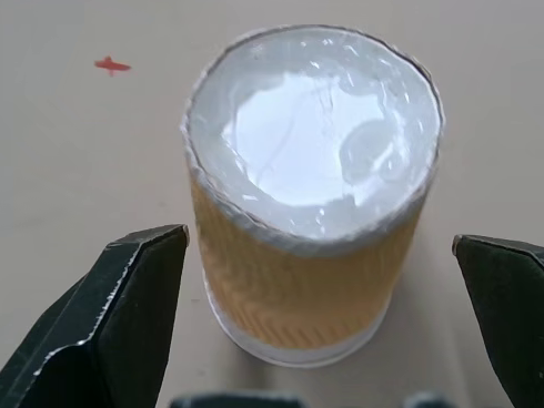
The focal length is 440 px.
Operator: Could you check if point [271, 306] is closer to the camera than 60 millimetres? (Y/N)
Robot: N.
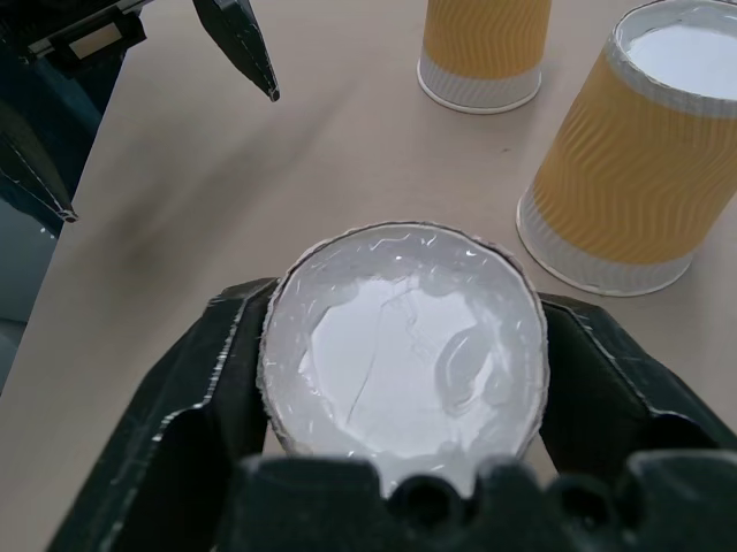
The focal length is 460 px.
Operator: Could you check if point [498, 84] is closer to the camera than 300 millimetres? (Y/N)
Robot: Y.
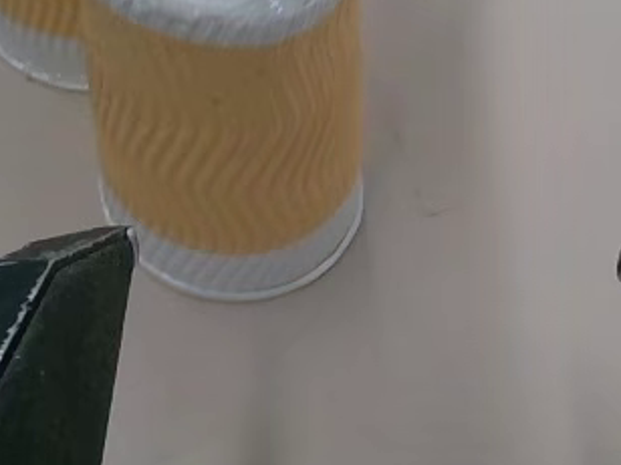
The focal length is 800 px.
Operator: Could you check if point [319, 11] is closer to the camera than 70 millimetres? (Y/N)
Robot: N.
